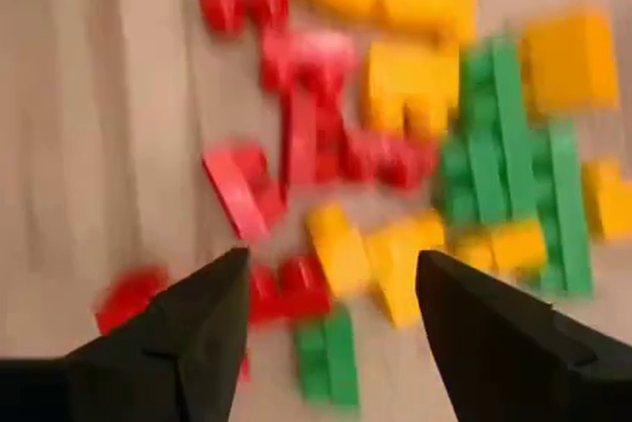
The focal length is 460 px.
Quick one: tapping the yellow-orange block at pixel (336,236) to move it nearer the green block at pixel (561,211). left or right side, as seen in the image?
left
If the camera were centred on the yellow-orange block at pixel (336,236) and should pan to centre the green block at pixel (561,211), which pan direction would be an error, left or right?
left
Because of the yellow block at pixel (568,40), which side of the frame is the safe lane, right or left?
left
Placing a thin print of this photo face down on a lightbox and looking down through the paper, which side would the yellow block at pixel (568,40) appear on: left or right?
left
